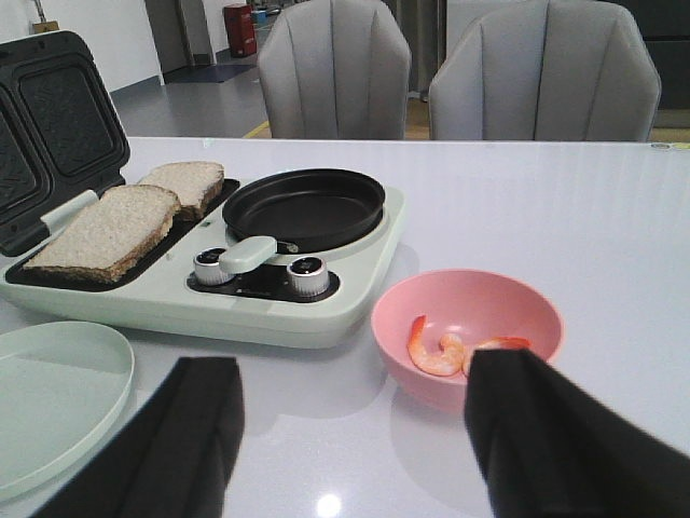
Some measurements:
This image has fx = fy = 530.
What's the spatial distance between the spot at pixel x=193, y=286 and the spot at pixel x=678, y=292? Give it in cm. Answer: 42.8 centimetres
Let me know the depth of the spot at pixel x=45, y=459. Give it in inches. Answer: 14.5 inches
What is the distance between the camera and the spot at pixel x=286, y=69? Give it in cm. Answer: 171.0 centimetres
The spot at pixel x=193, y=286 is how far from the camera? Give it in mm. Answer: 442 millimetres
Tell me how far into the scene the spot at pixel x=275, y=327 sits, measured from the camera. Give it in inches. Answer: 16.1 inches
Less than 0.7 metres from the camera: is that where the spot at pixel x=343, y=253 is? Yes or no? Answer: yes
